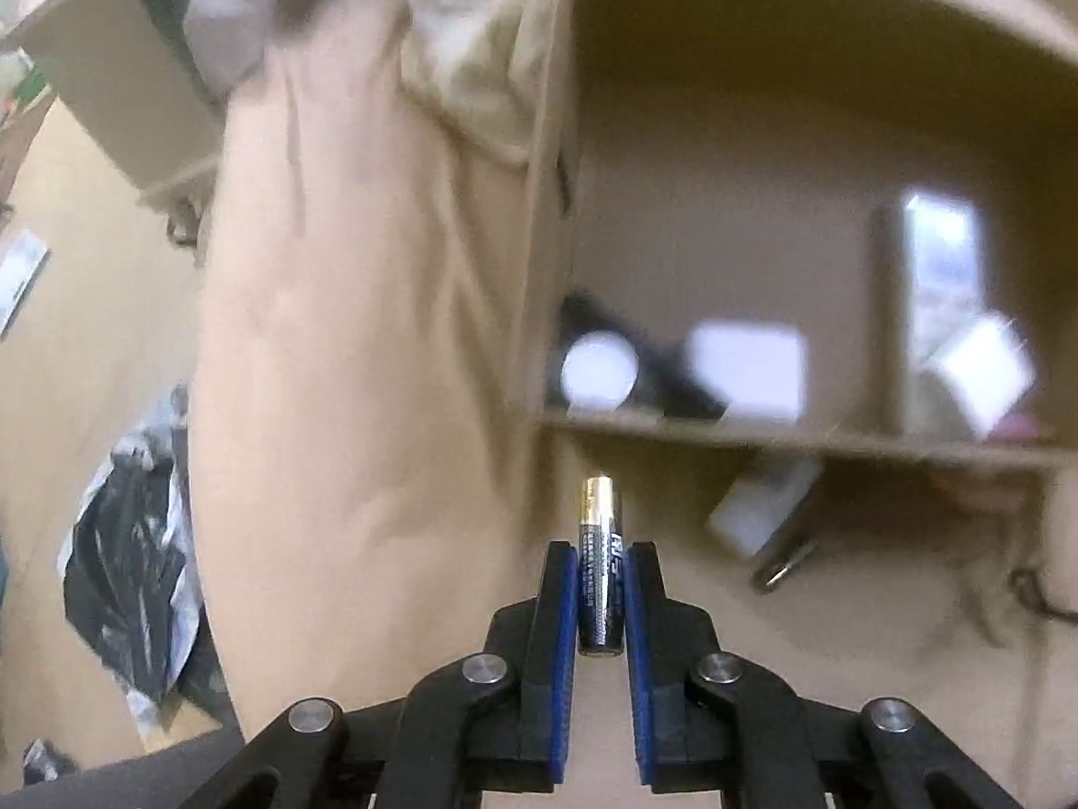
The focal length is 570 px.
what's the camera-frame offset from the white-capped jar at [598, 371] to the small dark battery at [601, 555] (left/right, up/down, forward/back)?
Answer: 0.0 inches right, 1.7 inches down and 3.4 inches back.
The small dark battery is fixed in place. Closer to the camera or farther from it: which way does the white case at [747, 371] have to go to reach it?
Answer: Closer.
Is the width of the white-capped jar small enough for fingers that open to 2 inches? Reply YES or NO.
Answer: YES.
Assuming the camera doesn't move, which way should the white case at [747, 371] be pushed sideways so it sits in the horizontal centre of the image?
Answer: Left.
Up or down in the image: which way must the small dark battery move to reach the white case at [747, 371]?
Answer: Up.
